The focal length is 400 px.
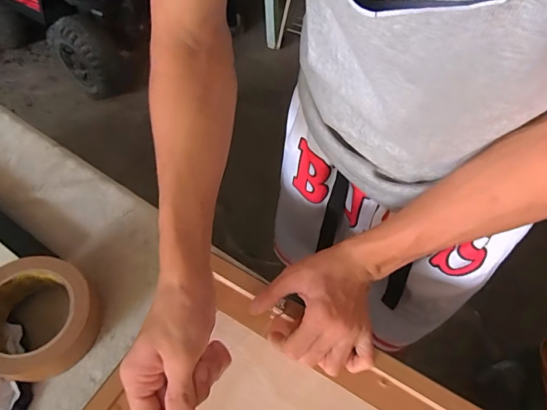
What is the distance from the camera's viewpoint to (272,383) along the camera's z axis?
37.8 centimetres

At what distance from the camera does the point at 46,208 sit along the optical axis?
514mm

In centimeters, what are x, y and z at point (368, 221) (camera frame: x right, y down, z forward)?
(11.4, 2.0, 48.2)

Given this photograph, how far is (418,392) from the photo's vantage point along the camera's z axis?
0.371 meters

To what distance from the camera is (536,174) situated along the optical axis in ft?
0.949

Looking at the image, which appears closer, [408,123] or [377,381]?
[408,123]

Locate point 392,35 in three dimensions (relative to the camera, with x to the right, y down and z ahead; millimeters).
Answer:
(68, -97, 232)

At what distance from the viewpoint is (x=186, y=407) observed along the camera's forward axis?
0.293 meters

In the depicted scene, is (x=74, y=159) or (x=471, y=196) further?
(x=74, y=159)

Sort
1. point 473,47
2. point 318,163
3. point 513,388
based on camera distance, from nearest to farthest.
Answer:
point 473,47
point 318,163
point 513,388

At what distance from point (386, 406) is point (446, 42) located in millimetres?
310

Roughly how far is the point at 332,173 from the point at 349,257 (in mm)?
155

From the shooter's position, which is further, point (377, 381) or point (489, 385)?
point (489, 385)

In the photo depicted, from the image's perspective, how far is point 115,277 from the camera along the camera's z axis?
46.0cm

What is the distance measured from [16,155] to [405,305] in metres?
0.574

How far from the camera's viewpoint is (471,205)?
1.059 feet

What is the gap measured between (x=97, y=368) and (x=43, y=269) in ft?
0.364

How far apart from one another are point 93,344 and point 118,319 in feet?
0.107

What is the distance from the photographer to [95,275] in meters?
0.459

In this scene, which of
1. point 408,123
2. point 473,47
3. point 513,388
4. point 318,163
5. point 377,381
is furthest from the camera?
point 513,388

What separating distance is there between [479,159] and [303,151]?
0.734ft

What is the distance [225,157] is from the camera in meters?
0.379

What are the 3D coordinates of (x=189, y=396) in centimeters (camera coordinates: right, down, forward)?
(-6.1, 14.0, 29.7)
